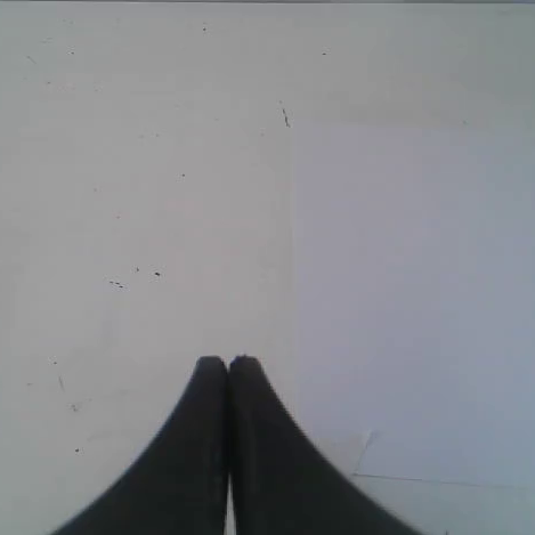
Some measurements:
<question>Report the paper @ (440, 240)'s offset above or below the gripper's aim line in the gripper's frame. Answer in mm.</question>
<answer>Down 46 mm.</answer>
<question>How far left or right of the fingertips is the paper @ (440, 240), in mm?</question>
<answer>Right 136 mm.</answer>
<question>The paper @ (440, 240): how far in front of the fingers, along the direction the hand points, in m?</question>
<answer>0.230 m.</answer>
